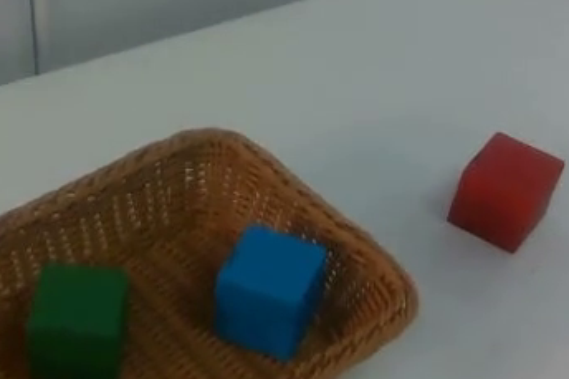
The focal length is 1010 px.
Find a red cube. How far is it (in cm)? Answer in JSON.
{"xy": [510, 181], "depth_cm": 64.5}
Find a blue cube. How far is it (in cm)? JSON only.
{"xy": [270, 282], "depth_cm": 56.1}
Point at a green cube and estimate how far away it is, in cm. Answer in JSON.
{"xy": [76, 326], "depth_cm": 53.5}
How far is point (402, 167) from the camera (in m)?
0.726
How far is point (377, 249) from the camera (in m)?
0.578
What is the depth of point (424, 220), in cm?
68.8
